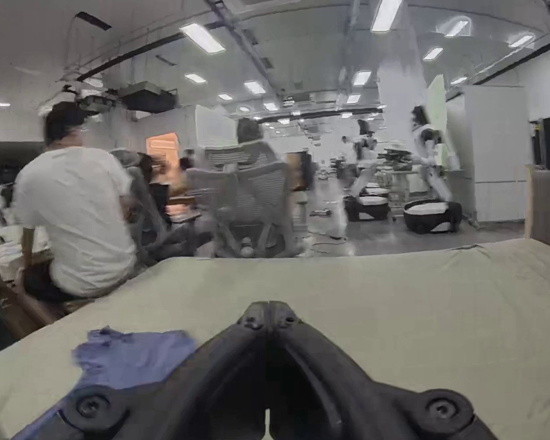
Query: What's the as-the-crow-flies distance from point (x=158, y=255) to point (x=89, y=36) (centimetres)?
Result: It comes to 635.2 cm.
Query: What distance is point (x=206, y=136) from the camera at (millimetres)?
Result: 6654 mm or so.
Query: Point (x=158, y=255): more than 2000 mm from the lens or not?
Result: no
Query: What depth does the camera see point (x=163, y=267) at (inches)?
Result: 46.1 in or so.
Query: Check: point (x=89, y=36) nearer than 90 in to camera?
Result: no
